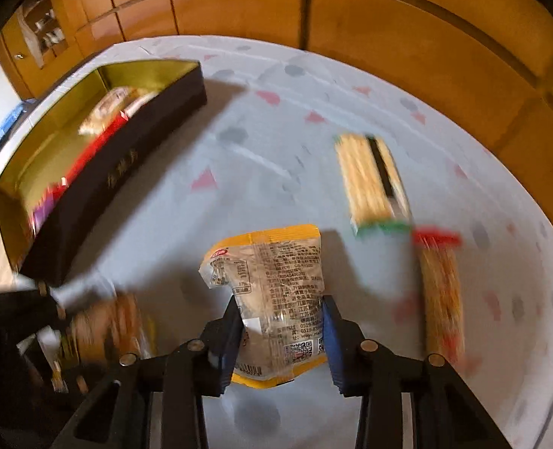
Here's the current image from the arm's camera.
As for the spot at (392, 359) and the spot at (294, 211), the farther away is the spot at (294, 211).
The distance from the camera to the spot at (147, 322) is 0.129 metres.
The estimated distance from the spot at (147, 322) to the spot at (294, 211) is 0.134 metres.
